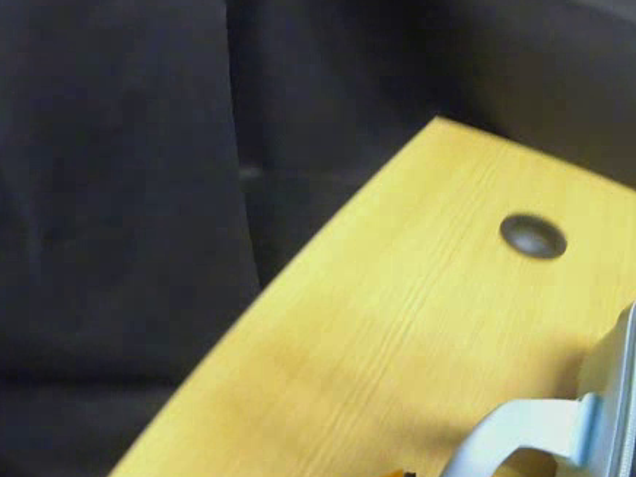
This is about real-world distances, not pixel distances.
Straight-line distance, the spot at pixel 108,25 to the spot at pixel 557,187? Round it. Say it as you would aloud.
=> Forty-five centimetres
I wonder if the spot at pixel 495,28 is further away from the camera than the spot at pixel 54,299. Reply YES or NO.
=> NO
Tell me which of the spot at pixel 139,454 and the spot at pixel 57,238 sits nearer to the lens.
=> The spot at pixel 139,454
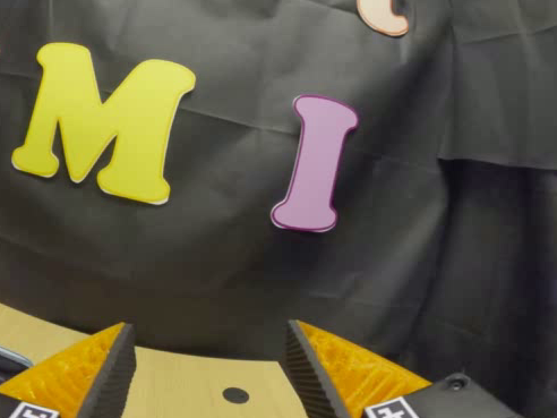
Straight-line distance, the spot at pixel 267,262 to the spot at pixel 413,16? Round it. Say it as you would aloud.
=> Eighty-two centimetres
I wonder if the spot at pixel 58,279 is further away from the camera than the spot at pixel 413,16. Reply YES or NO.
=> NO
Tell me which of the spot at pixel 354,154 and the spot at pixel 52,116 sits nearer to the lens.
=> The spot at pixel 52,116
